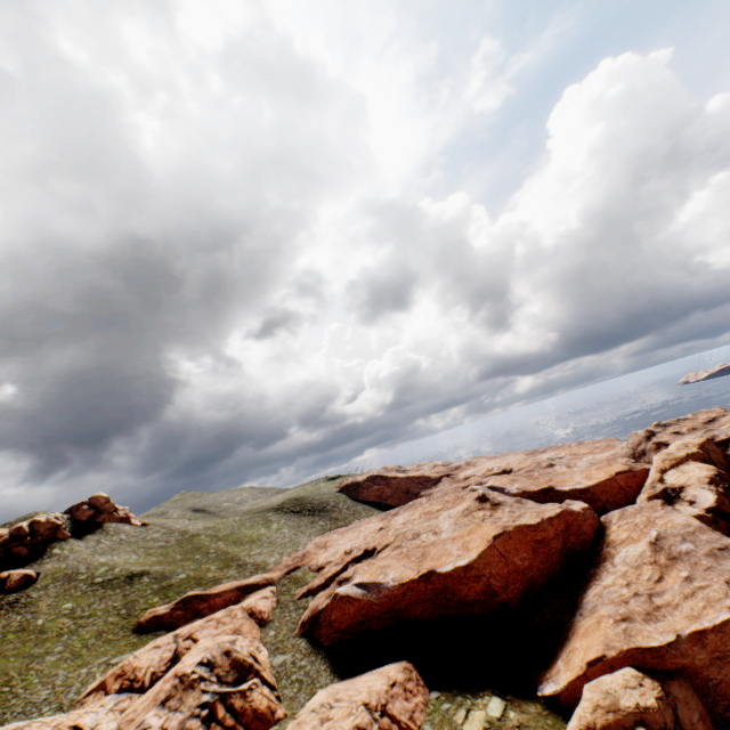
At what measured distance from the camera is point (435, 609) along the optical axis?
1699 inches

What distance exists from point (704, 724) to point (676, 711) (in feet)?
6.96

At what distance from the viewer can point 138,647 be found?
44125 millimetres

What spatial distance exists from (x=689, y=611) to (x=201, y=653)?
43.3m

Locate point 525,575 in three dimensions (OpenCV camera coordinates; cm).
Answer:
(1929, 2533, 4394)

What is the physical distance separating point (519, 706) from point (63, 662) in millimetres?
48714

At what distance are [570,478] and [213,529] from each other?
72.3 meters

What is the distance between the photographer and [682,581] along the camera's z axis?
3397 cm

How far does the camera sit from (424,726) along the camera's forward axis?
30.7m

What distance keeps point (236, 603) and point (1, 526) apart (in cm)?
5326

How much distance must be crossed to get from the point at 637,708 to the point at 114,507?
89665mm

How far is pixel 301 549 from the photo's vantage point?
66.1 meters

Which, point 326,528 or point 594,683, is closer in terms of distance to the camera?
point 594,683

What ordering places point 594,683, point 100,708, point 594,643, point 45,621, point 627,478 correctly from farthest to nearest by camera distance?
point 627,478, point 45,621, point 100,708, point 594,643, point 594,683

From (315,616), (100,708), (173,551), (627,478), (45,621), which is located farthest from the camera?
(173,551)

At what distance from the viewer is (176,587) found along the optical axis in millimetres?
55625

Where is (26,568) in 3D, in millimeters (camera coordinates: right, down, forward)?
(-55854, 33626, 60281)

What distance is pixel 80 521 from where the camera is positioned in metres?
72.6

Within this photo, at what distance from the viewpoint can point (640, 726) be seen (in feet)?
82.0

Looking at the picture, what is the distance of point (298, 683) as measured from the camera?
3666 centimetres

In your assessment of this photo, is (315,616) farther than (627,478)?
No

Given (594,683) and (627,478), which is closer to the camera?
(594,683)

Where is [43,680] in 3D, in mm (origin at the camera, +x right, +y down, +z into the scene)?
(-34005, 33401, 38656)
